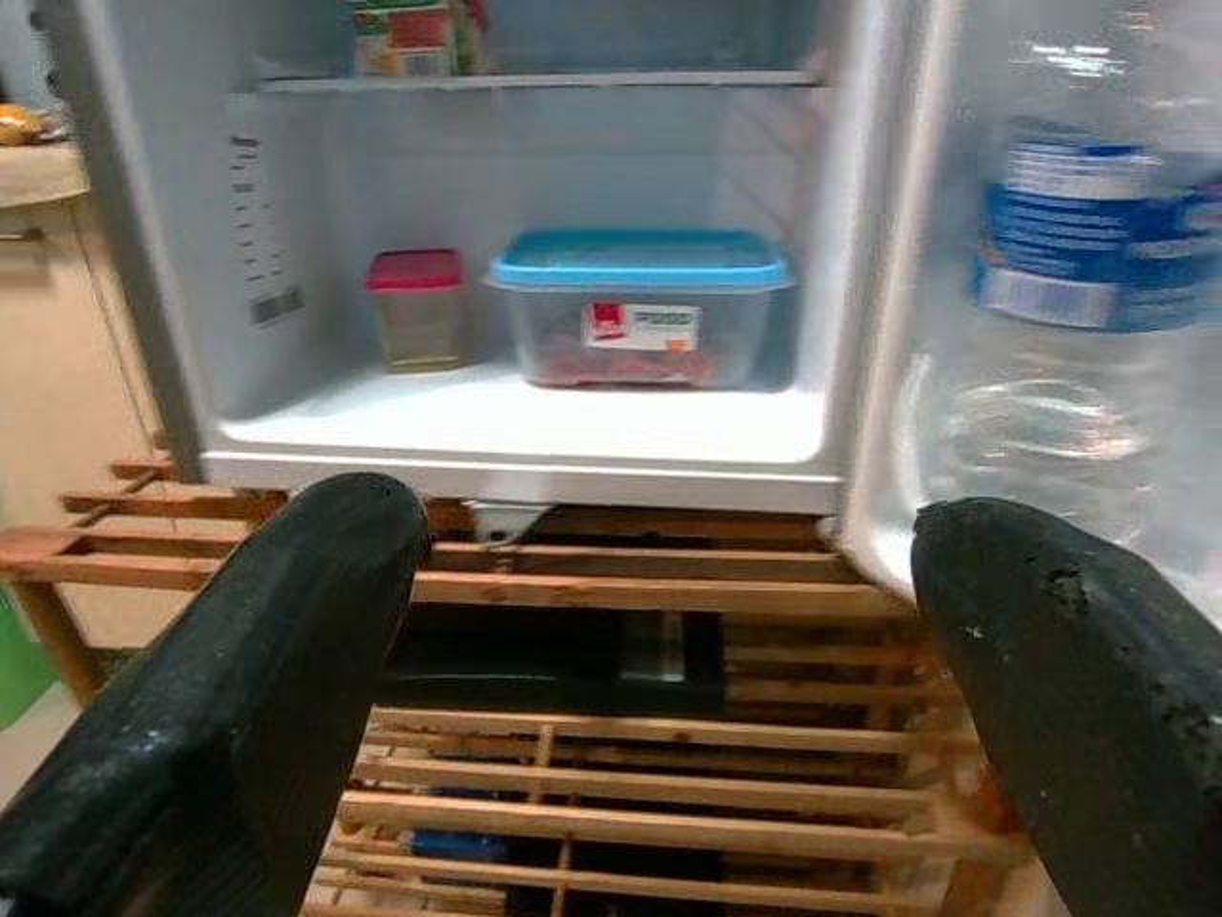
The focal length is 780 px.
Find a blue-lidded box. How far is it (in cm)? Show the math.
Position in the image: (613, 306)
Opposite edges: (508, 308), (770, 308)
Size in pixels = 770 - 508 = 262 px
True size ≈ 16.3 cm
Depth = focal length × true size / size in pixels = 780 × 16.3 / 262 = 48.5 cm
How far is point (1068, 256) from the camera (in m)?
0.20
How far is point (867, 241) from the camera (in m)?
0.35
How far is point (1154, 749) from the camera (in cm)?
6.2
